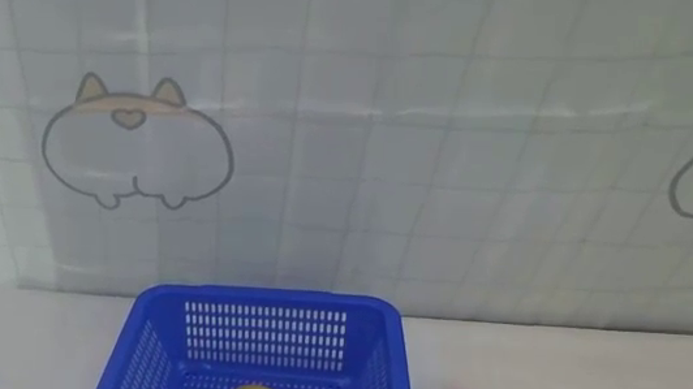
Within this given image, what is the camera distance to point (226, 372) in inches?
25.02

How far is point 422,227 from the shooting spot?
2.204 feet

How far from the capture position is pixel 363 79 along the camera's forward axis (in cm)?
57.7

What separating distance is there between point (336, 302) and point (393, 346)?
83 millimetres

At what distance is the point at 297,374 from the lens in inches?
25.33

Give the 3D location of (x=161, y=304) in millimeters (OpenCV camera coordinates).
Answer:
(-188, 125, 600)

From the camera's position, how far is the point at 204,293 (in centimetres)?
61.3

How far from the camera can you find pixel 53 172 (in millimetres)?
624

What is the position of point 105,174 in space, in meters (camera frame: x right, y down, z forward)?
(-0.258, -0.028, 0.628)

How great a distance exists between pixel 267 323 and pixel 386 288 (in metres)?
0.15

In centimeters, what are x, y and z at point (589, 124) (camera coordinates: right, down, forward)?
(20.3, -6.4, 61.3)

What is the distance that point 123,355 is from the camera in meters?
0.52

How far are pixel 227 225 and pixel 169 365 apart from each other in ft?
0.61

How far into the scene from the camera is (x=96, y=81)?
0.56m

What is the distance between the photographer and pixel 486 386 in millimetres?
661
